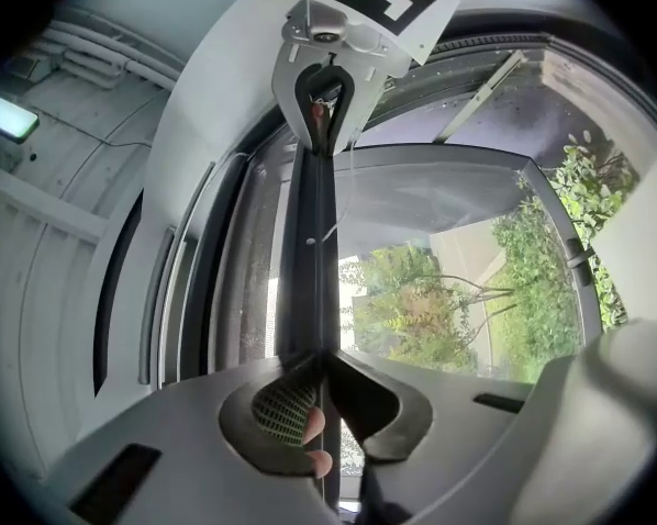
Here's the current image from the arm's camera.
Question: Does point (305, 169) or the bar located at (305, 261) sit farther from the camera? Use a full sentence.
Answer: For point (305, 169) versus the bar located at (305, 261), the deeper object is point (305, 169).

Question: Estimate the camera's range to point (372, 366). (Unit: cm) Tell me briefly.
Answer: The camera is separated from point (372, 366) by 8 centimeters.

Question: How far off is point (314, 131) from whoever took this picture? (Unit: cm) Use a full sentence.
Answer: As far as I can tell, point (314, 131) is 15 centimeters from the camera.

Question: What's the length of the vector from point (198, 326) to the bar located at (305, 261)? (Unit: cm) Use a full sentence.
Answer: Between point (198, 326) and the bar located at (305, 261), the distance is 22 centimeters.

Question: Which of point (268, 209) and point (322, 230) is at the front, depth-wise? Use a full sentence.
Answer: Comparing how far point (268, 209) and point (322, 230) are from the camera, the nearer is point (322, 230).

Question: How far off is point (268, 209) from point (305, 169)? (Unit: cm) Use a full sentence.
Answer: The vector from point (305, 169) to point (268, 209) has a length of 23 centimeters.

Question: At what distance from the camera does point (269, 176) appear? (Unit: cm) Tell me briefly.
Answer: The camera is separated from point (269, 176) by 38 centimeters.

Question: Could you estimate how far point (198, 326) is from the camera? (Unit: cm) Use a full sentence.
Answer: From where the picture was taken, point (198, 326) is about 20 centimeters away.

